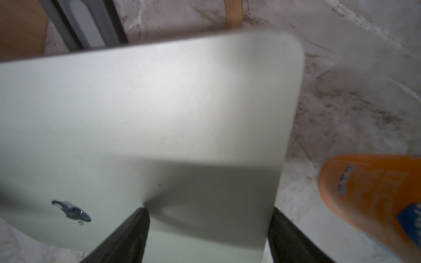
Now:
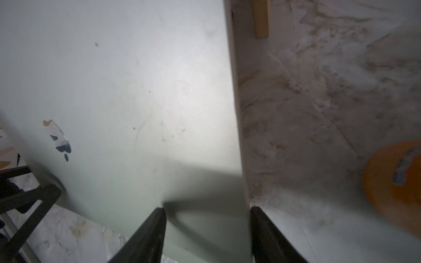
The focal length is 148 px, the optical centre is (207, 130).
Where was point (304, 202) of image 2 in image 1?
[277, 206]
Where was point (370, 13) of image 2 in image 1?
[317, 51]
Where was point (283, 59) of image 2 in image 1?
hidden
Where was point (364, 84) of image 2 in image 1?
[315, 108]
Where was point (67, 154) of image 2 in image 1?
moved
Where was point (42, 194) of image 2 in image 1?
moved
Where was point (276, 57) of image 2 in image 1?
hidden
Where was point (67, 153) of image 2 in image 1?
moved
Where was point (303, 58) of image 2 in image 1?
hidden
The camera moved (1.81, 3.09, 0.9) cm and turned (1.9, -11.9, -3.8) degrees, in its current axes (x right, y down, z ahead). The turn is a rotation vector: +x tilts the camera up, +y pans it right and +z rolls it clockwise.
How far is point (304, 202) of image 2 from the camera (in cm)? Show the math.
Same point in image 1: (277, 206)
Lens distortion: small, but non-square pixels can throw off triangulation
Depth by eye: about 14.3 cm
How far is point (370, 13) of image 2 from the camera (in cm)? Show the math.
Same point in image 1: (317, 51)
Lens distortion: small, but non-square pixels can throw off triangulation
Depth by eye: about 14.4 cm
